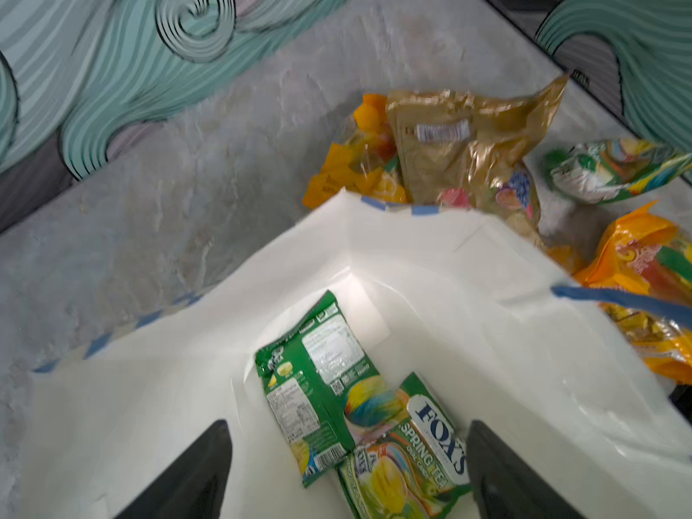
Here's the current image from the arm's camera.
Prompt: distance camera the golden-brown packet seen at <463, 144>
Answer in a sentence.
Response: The golden-brown packet seen at <463, 144> has a depth from the camera of 32.8 cm.

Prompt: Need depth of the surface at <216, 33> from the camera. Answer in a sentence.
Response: The depth at the surface at <216, 33> is 44.0 cm.

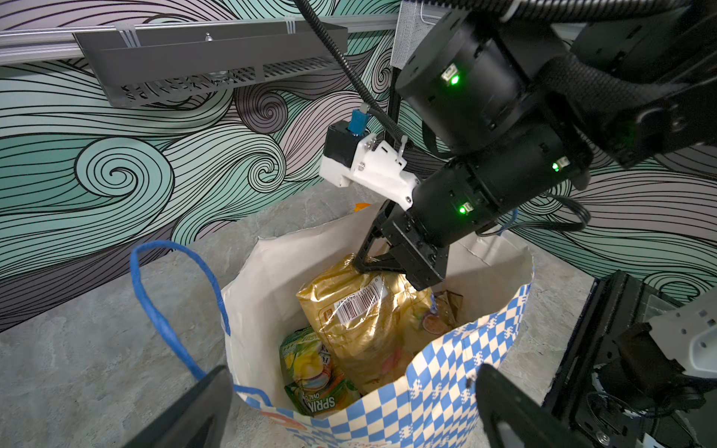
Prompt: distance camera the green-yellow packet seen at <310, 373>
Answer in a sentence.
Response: The green-yellow packet seen at <310, 373> has a depth from the camera of 32.9 cm.

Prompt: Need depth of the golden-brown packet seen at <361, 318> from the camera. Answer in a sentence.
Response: The depth at the golden-brown packet seen at <361, 318> is 26.9 cm.

